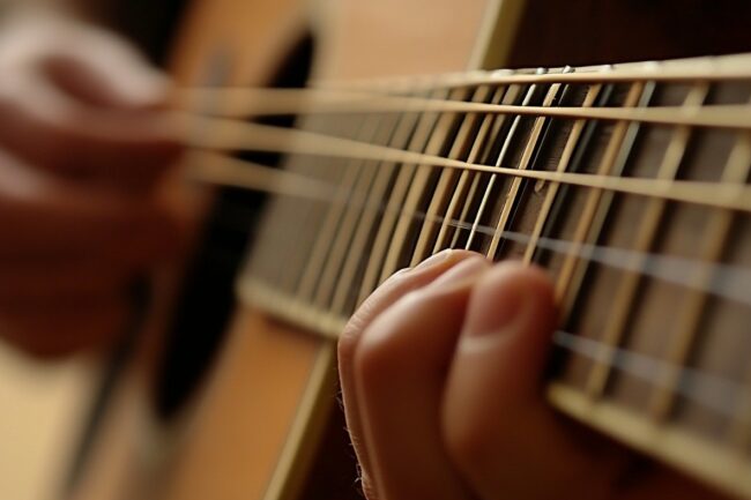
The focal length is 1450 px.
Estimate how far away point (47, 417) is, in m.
0.456
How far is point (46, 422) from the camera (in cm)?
45.5
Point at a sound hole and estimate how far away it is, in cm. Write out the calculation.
Pixel: (218, 267)
Endpoints: (163, 416), (305, 35)
Size in pixels = sqrt((305 - 163)^2 + (416 - 35)^2) = 407 px
Real size ≈ 10.6 cm
Distance from the camera = focal length * real size / size in pixels = 1450 * 10.6 / 407 = 37.8 cm
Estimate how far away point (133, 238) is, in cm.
38.1
